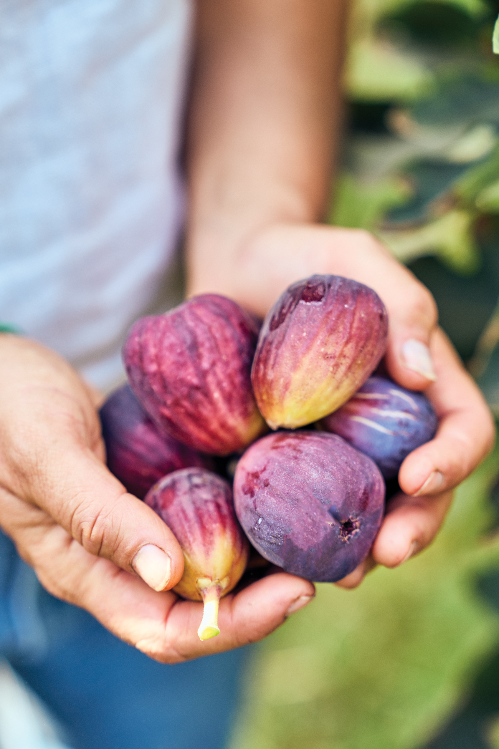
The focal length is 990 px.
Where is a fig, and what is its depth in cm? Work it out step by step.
Location: (203, 537)
Edge pixels: (186, 468), (219, 633)
Size in the image = √((219 − 186)² + (633 − 468)²) = 168 px
Physical size ≈ 6.3 cm
Depth = focal length × physical size / size in the image = 990 × 6.3 / 168 = 37.1 cm
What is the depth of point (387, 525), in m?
0.383
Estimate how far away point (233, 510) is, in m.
0.385
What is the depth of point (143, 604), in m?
0.378
